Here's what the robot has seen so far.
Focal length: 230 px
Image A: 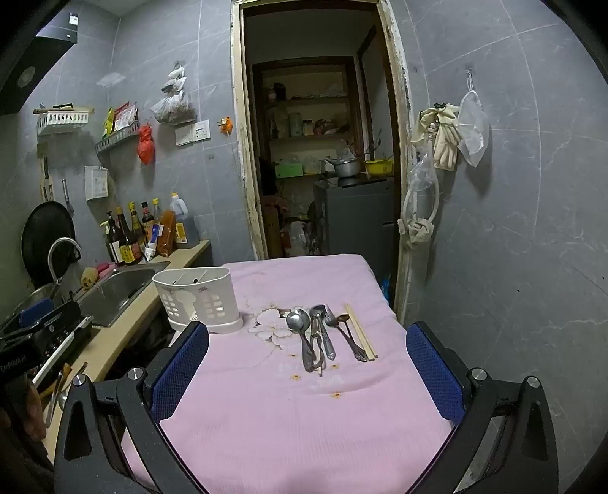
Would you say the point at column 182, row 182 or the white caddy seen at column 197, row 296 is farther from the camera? The point at column 182, row 182
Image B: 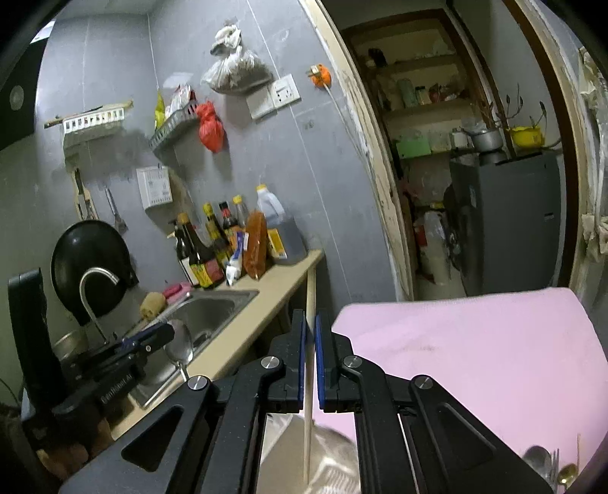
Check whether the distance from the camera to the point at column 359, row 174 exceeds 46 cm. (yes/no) Yes
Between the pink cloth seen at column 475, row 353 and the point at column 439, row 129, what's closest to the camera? The pink cloth seen at column 475, row 353
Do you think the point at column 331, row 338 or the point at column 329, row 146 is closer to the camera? The point at column 331, row 338
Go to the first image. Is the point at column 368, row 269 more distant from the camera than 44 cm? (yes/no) Yes
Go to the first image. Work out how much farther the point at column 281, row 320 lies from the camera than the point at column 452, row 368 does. 41.8 cm
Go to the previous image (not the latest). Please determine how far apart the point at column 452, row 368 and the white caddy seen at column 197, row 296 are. 43.9 cm
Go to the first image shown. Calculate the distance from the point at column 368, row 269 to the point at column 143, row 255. 96.3 cm
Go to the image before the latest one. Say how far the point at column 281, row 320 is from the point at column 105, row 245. 101.3 cm
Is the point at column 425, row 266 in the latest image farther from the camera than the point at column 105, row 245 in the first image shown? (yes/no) Yes
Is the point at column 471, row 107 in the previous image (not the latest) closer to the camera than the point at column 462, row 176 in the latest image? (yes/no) Yes
